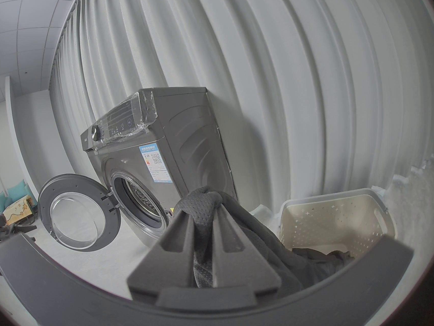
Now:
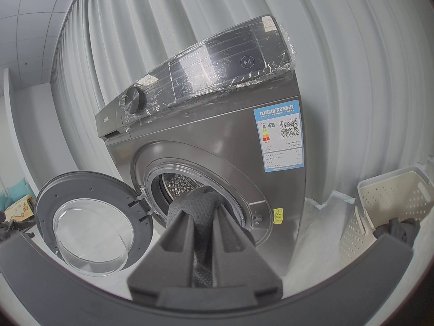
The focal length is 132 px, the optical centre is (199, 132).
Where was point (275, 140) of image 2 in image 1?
[152, 164]
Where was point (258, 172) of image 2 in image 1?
[152, 181]
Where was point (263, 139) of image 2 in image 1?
[147, 163]
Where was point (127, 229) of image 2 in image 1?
[100, 217]
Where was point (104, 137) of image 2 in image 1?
[85, 150]
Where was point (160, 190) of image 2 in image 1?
[124, 190]
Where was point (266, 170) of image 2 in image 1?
[154, 181]
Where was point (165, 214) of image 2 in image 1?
[127, 207]
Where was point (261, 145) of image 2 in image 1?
[147, 166]
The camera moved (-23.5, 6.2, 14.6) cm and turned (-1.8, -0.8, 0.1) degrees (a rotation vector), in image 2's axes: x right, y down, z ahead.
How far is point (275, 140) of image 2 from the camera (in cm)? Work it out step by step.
Match in image 1: (152, 164)
Lens distortion: too large to triangulate
Depth by eye ≈ 18.6 cm
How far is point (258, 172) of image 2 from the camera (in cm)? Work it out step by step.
Match in image 1: (152, 181)
Lens distortion: too large to triangulate
Depth by eye ≈ 21.7 cm
